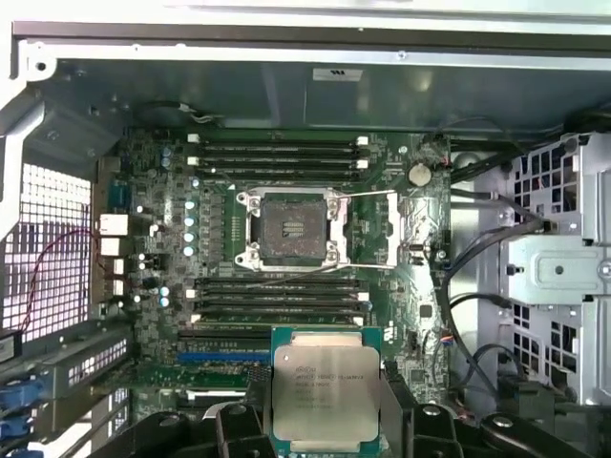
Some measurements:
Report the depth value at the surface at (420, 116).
30.8cm
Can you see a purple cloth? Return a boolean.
false
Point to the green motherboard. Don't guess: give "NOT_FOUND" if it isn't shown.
(420, 287)
